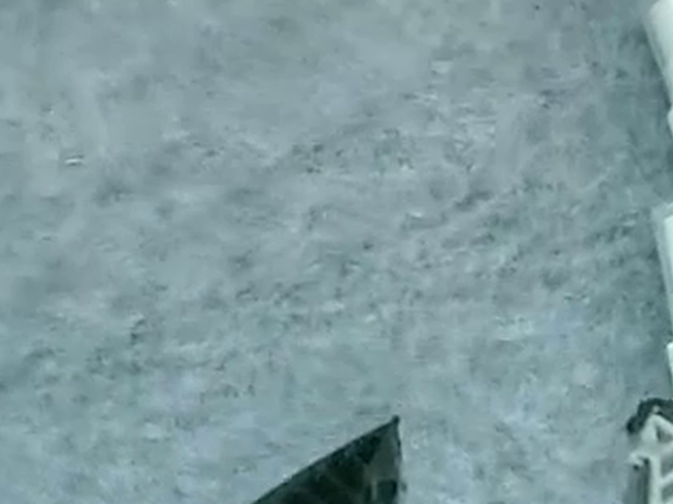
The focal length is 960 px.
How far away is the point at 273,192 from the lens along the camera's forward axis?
0.198 m

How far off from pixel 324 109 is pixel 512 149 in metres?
0.039

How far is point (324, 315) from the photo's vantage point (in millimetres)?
191

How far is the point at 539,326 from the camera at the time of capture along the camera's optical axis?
181 millimetres

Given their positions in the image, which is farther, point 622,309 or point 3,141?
point 3,141

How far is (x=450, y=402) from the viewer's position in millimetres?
183

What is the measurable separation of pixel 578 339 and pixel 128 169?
9.9 cm

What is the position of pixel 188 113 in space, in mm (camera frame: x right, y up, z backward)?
(-30, 28, -205)

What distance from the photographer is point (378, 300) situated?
0.621 feet

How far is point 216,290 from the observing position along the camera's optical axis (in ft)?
0.647

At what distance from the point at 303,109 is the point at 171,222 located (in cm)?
3.6

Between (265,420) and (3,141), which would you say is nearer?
(265,420)

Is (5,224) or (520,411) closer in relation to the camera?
(520,411)

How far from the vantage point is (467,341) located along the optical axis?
0.604ft

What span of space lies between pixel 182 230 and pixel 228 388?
3.4cm

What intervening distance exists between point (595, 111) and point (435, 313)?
51 millimetres

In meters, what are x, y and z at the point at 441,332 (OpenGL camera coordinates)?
(0.020, -0.016, -0.185)

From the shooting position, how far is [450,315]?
0.186 metres

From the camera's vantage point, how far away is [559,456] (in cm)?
17.6

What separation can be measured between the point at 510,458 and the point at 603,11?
0.090 metres

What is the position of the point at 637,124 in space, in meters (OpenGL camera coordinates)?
(0.059, 0.025, -0.184)
